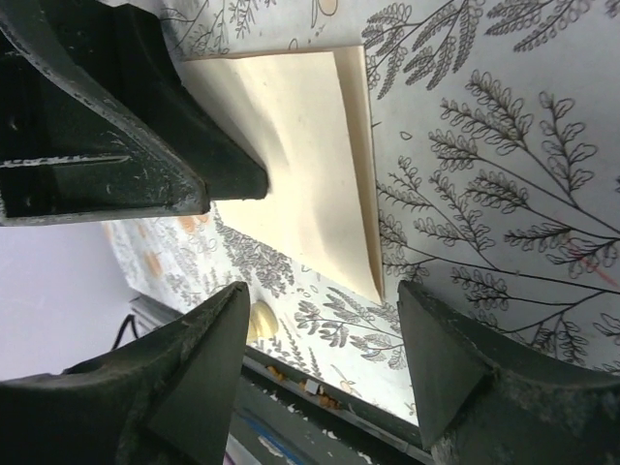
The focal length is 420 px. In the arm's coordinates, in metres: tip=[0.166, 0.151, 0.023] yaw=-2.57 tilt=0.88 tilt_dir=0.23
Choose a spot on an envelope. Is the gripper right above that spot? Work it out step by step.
Envelope: at (284, 101)
Going straight down, the gripper lands at: (371, 261)
Error right in the image ≈ -0.049 m
Error up in the image ≈ 0.051 m
Image right, in the arm's axes = (cos(yaw), sin(yaw)) = (cos(-2.57), sin(-2.57)) = (-0.841, -0.541)
Image up, in the arm's axes = (-sin(yaw), cos(yaw)) = (0.541, -0.841)
Move = error right * image right + error up * image up = -0.049 * (-0.841, -0.541) + 0.051 * (0.541, -0.841) = (0.069, -0.016) m
New position = tip + move = (0.166, 0.151) + (0.069, -0.016) = (0.235, 0.135) m
Length of the move = sqrt(0.069^2 + (-0.016)^2) = 0.071 m
Lined up (within 0.02 m)? 0.071 >= 0.02, so no
